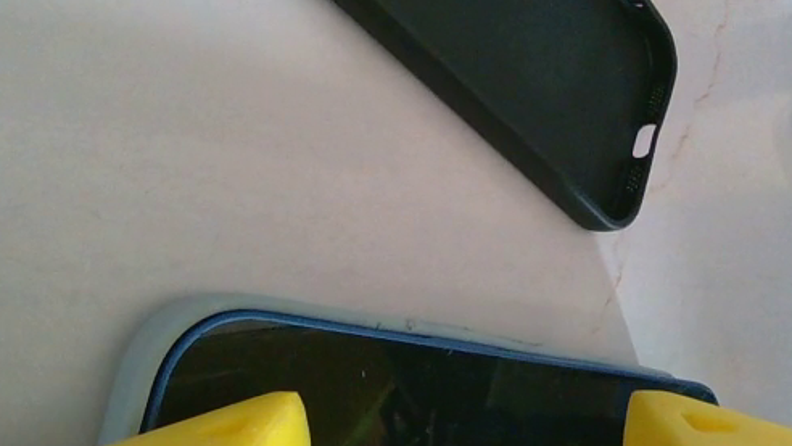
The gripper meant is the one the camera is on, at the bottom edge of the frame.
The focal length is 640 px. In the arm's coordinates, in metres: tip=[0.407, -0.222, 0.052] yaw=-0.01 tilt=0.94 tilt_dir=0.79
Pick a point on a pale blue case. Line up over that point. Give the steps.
Pale blue case: pixel (139, 353)
Spot straight below the gripper: (354, 403)
Gap right in the image ≈ -0.036 m
Gap up in the image ≈ 0.011 m
Image right, in the arm's axes = (cos(yaw), sin(yaw)) = (cos(-0.01), sin(-0.01)) = (1.000, -0.010)
Image up, in the arm's axes = (-sin(yaw), cos(yaw)) = (0.010, 1.000)
Move = gap right × image right + gap up × image up = -0.036 × (1.000, -0.010) + 0.011 × (0.010, 1.000) = (-0.036, 0.011) m
Goal = tip + move = (0.407, -0.222) + (-0.036, 0.011) = (0.371, -0.211) m
Length of the move = √((-0.036)² + 0.011²) = 0.038 m
Lined up already (within 0.02 m)? 0.038 ≥ 0.02, so no
